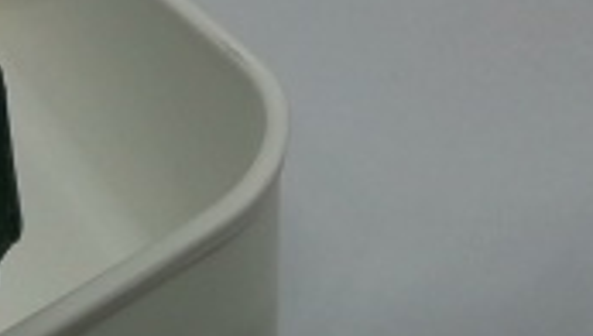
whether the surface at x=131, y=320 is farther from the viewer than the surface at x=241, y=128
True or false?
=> False
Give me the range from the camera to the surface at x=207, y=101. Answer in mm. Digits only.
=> 123
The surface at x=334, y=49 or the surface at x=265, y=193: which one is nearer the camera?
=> surface at x=265, y=193
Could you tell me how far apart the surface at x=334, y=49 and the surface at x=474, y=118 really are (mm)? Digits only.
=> 55
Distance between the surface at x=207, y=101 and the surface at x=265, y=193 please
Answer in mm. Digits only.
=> 35
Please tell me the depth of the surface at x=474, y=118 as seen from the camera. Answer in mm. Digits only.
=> 232
